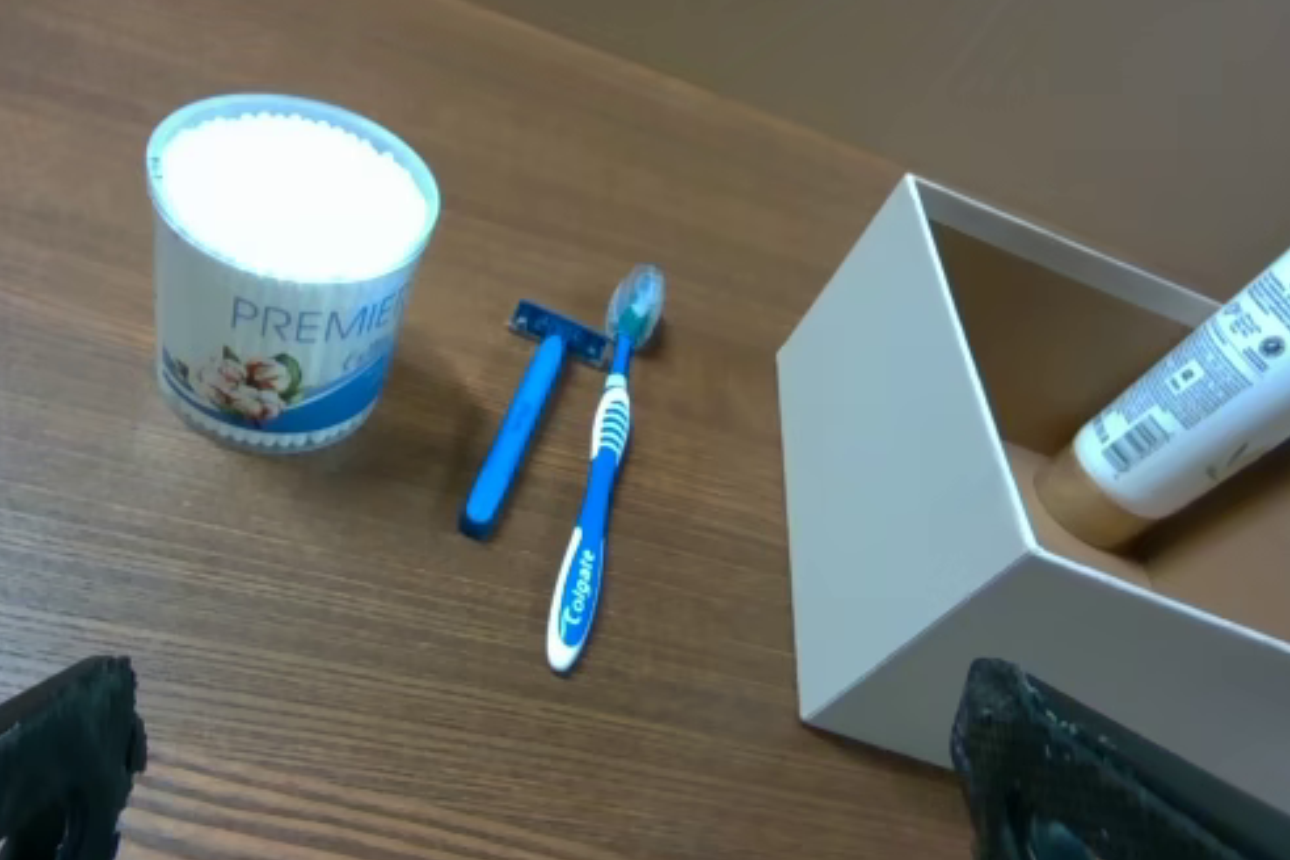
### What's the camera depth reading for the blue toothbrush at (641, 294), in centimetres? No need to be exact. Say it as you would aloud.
thirty-six centimetres

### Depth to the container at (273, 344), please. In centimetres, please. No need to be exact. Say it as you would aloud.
twenty-four centimetres

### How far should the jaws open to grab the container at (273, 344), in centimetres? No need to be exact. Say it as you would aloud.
seven centimetres

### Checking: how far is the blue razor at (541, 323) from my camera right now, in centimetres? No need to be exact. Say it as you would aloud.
thirty-five centimetres

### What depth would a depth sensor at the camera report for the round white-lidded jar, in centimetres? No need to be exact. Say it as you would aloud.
twenty-four centimetres

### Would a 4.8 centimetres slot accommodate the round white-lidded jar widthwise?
no

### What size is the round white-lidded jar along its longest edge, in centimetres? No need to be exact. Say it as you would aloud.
eleven centimetres

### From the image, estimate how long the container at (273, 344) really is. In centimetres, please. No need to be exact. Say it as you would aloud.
eleven centimetres

